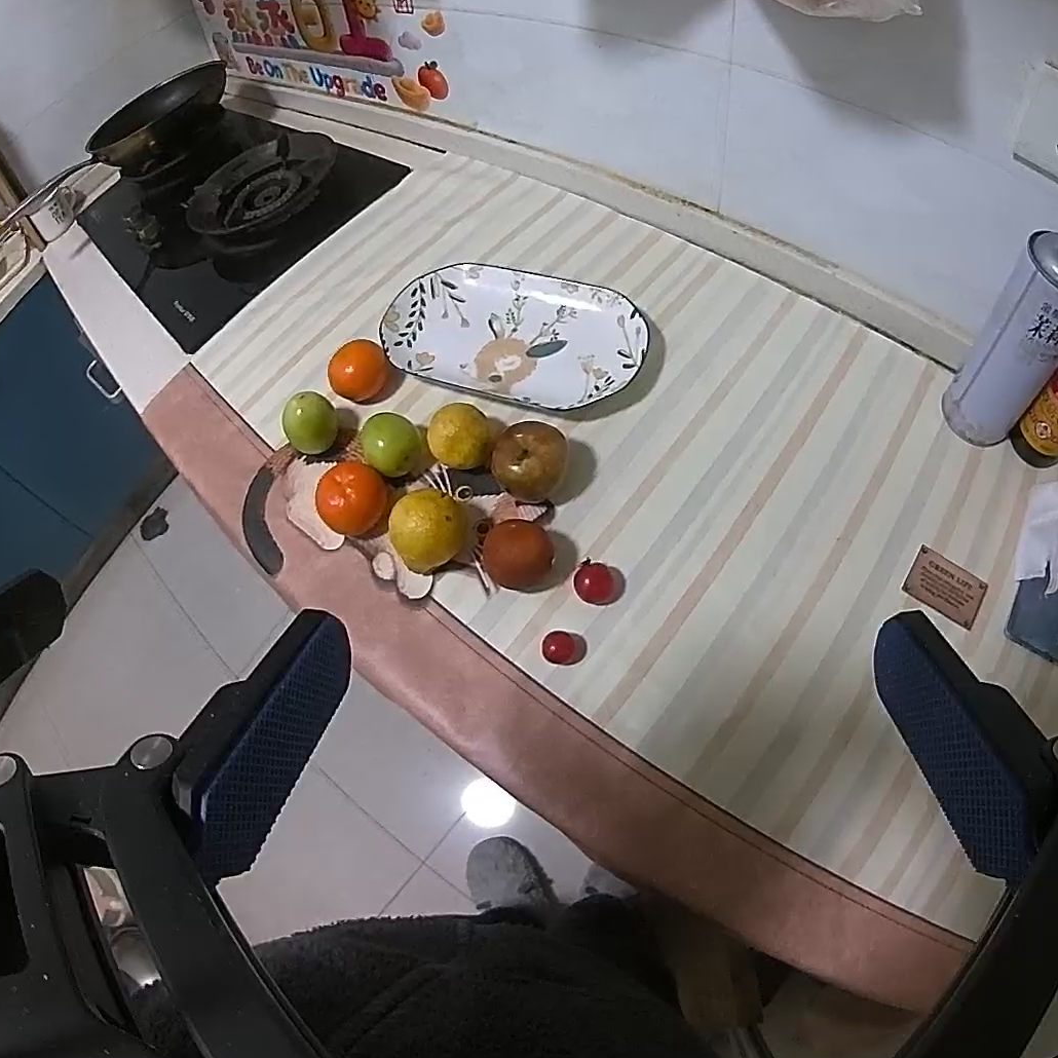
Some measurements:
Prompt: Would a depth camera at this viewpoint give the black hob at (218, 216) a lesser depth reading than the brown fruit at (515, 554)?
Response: no

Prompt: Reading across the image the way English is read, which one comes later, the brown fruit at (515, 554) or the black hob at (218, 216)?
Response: the brown fruit

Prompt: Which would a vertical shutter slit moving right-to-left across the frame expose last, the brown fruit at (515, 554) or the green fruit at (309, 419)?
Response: the green fruit

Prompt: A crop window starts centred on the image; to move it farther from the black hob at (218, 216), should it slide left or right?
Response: right

